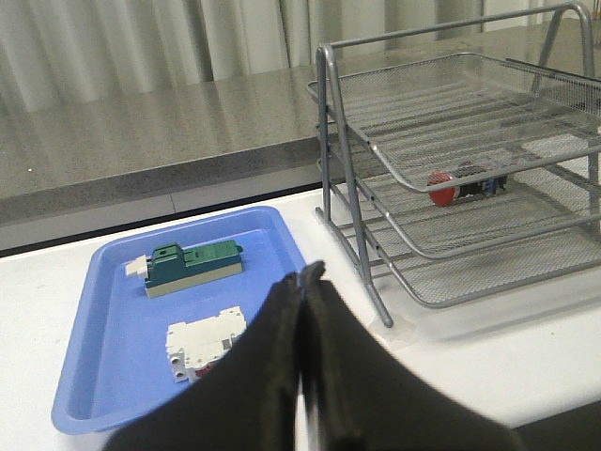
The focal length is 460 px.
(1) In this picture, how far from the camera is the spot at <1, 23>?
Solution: Approximately 108.5 centimetres.
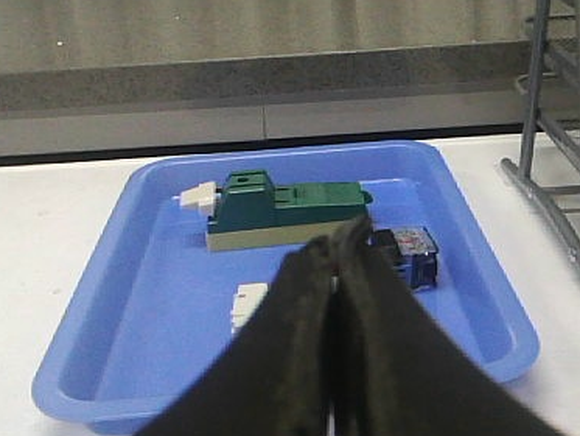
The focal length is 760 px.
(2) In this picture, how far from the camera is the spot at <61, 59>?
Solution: Approximately 75.9 centimetres.
